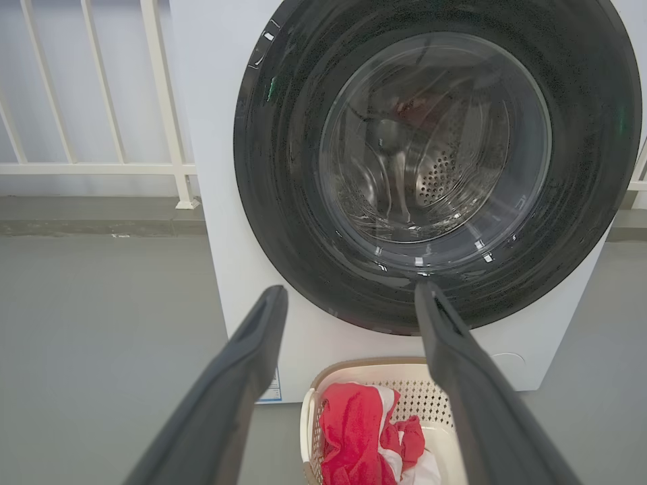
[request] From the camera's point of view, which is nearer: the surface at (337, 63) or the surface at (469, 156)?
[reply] the surface at (337, 63)
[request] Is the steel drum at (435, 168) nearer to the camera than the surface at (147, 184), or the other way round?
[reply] the steel drum at (435, 168)
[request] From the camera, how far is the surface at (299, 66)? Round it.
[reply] ~32 cm
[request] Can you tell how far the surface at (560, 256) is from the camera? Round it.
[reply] ~40 cm
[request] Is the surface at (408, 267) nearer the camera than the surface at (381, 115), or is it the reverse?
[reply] the surface at (381, 115)
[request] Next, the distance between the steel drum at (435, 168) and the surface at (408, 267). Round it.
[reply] ~14 cm
